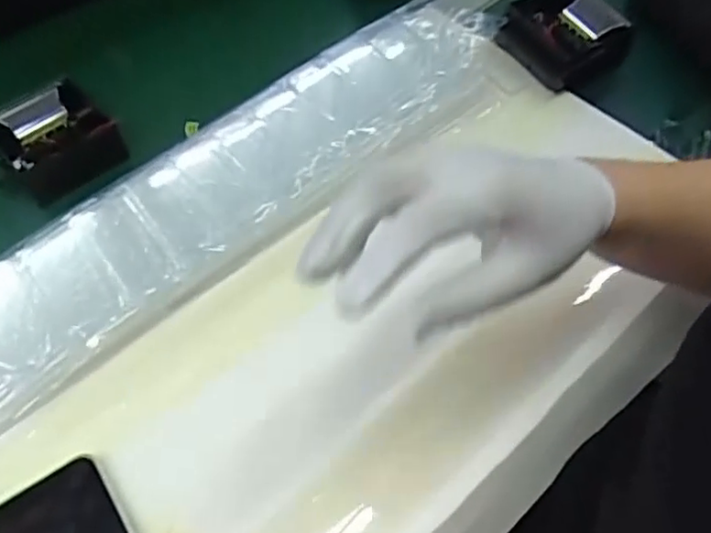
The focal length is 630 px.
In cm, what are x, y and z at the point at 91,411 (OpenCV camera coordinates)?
(-17.0, 9.3, 39.8)

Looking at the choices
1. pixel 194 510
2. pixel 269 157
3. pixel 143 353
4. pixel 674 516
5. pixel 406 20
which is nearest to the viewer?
pixel 674 516

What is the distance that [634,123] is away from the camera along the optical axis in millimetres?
537

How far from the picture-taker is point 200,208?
448 mm

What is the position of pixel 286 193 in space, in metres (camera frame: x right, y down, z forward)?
(-0.051, -0.054, 0.465)

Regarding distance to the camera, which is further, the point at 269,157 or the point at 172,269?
the point at 269,157

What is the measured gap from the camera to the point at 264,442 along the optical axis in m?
0.396

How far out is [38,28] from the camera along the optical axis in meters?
0.640

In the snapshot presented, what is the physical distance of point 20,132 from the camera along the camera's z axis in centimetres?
50.0

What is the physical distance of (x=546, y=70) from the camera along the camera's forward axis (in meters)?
0.544

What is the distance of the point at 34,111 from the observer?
0.511 meters

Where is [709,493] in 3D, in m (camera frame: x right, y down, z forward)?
(0.157, 0.101, 0.283)

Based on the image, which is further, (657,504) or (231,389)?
(231,389)

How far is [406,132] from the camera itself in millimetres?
507

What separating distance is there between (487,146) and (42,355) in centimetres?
37.8

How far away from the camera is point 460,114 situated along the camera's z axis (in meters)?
0.532

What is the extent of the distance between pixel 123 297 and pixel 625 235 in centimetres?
30.9

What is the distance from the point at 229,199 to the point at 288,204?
0.043 m

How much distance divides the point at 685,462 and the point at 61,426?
35.2cm

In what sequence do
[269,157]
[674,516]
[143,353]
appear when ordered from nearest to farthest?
[674,516] < [143,353] < [269,157]

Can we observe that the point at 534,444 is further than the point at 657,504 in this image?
Yes

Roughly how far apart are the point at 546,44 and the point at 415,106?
0.147 metres

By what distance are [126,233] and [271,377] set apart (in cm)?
14.3
